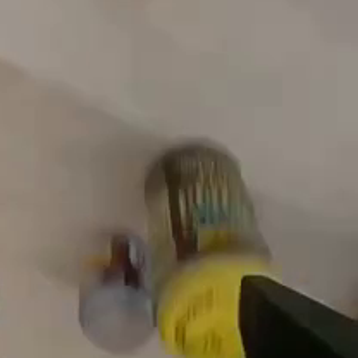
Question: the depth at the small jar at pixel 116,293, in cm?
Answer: Estimated at 27.4 cm.

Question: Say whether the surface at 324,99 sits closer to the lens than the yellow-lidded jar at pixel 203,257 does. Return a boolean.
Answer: False

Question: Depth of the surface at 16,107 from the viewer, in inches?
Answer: It's about 10.5 in away.

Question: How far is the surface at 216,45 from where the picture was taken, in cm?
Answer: It's 26.3 cm away.

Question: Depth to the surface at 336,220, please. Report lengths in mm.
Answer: Roughly 316 mm from the viewpoint.

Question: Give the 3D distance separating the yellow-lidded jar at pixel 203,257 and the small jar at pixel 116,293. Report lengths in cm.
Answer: Around 8.3 cm.

